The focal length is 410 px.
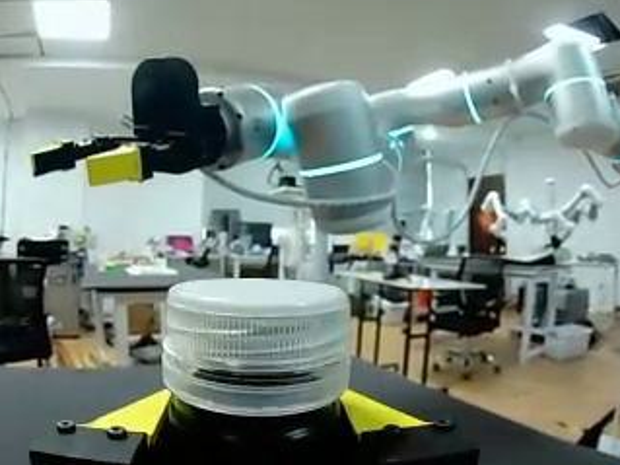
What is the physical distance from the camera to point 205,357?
83 mm

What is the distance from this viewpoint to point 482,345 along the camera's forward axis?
3.64 meters

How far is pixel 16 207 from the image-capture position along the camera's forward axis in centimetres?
281.8

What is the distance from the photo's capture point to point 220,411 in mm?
80

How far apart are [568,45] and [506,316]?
4814 mm

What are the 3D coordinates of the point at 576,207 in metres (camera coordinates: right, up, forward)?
(2.685, 0.237, 3.494)

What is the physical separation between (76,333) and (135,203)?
4.153ft

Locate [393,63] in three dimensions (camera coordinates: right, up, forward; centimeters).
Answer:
(65.6, 124.4, 285.7)

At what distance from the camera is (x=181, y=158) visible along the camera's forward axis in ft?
1.05

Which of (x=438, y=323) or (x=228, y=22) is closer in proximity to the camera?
(x=228, y=22)

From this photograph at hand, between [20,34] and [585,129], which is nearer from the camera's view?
[585,129]

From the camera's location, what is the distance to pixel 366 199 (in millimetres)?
447

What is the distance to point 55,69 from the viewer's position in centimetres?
226.1

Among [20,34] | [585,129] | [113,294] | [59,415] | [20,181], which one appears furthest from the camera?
[20,181]

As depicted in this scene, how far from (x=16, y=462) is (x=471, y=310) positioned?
3.11m

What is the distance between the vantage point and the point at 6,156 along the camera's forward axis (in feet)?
9.14

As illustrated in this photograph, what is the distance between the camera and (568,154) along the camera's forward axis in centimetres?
439.3

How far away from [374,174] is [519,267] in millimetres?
3569

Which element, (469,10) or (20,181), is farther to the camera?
(20,181)

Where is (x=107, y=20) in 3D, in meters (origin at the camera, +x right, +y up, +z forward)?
(-1.126, 1.246, 1.951)

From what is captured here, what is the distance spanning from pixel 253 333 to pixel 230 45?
277.1 cm

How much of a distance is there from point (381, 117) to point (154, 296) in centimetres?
100.4

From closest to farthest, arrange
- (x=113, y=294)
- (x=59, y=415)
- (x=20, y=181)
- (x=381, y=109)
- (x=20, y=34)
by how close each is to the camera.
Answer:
1. (x=59, y=415)
2. (x=381, y=109)
3. (x=113, y=294)
4. (x=20, y=34)
5. (x=20, y=181)
